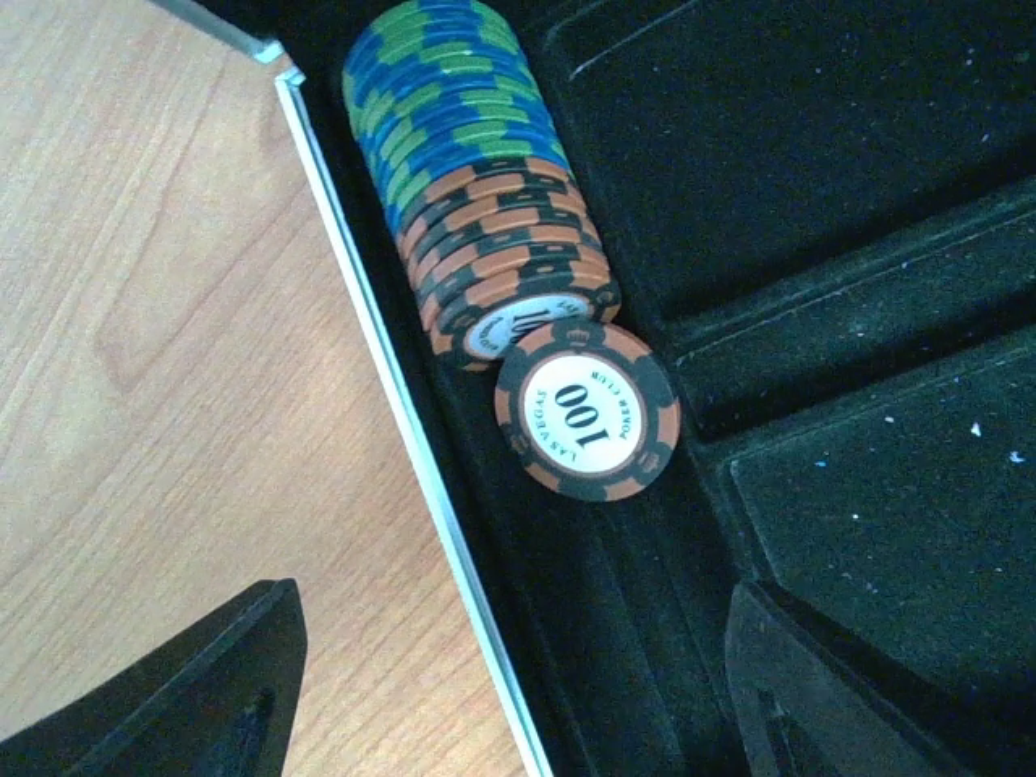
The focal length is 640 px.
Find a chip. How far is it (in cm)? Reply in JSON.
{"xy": [588, 405], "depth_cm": 12.8}
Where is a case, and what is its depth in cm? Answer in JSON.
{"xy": [806, 174], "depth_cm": 13.6}
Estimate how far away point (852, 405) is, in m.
0.12
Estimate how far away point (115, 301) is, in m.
0.20
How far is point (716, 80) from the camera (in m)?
0.14
